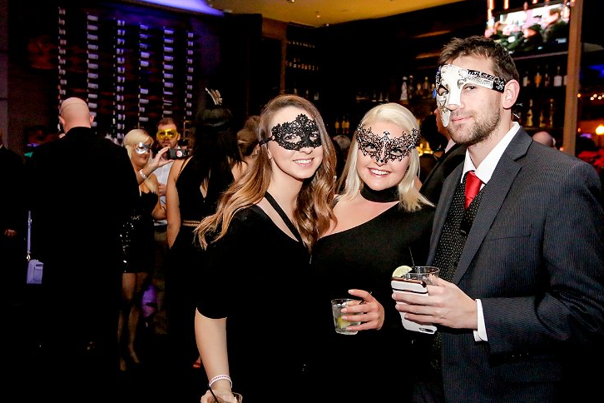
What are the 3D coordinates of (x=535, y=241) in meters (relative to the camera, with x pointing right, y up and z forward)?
(0.60, -0.10, 1.47)

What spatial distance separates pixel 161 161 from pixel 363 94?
5837 mm

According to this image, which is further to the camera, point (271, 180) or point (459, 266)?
point (271, 180)

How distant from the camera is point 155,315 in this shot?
188 inches

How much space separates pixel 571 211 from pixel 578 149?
5781 millimetres

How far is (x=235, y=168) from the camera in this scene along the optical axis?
345 cm

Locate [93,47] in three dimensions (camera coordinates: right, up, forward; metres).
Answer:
(-2.77, 2.04, 7.30)

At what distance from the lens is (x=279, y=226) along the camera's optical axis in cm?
183

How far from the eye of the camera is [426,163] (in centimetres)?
495

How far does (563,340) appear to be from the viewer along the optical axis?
1408mm

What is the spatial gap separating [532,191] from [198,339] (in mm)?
1067

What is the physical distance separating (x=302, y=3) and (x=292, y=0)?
261 millimetres

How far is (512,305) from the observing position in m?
1.44

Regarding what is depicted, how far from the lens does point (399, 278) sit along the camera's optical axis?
148 cm

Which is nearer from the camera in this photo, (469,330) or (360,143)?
(469,330)

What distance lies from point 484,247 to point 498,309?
0.57 ft

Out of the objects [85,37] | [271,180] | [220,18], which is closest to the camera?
[271,180]

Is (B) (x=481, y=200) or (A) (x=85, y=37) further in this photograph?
(A) (x=85, y=37)

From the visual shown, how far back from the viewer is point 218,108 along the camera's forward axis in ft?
11.4

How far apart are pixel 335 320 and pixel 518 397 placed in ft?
1.85

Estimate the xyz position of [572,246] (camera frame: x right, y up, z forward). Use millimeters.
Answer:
(673, -113, 1410)

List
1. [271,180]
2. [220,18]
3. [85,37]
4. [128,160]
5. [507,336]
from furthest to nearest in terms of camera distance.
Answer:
1. [220,18]
2. [85,37]
3. [128,160]
4. [271,180]
5. [507,336]

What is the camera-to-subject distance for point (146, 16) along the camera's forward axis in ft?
25.9
